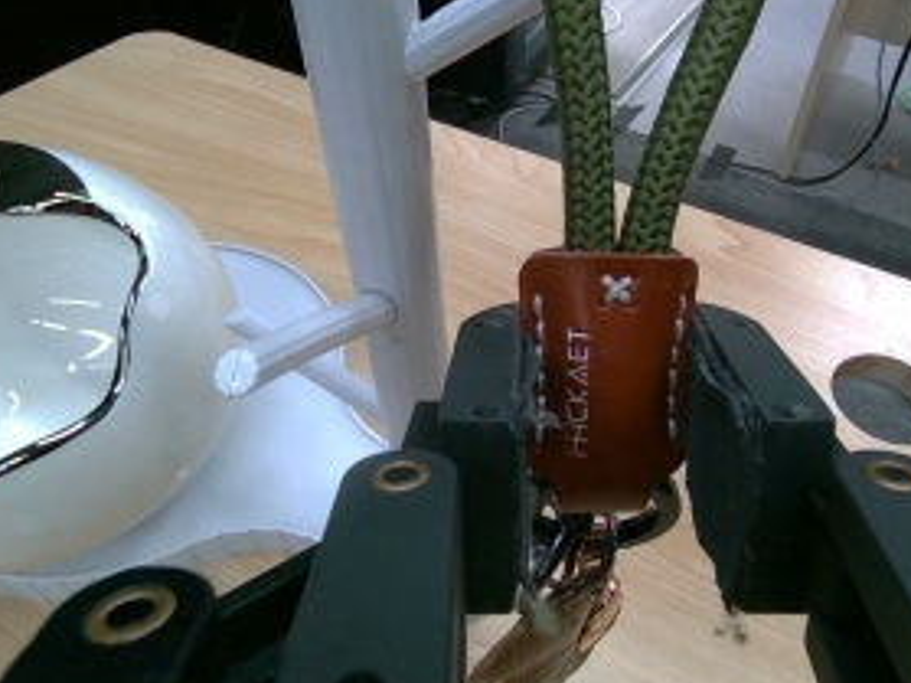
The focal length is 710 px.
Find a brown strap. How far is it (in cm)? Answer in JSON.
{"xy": [602, 302], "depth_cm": 8.4}
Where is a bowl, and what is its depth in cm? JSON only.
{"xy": [47, 295], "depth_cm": 25.4}
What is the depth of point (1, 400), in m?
0.26
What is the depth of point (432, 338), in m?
0.16
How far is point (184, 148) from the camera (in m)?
0.41
